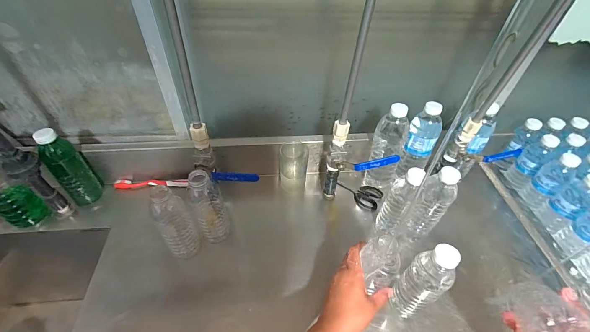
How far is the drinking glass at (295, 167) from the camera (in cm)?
64.3
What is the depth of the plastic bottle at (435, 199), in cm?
54.0
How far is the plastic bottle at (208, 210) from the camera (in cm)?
53.9
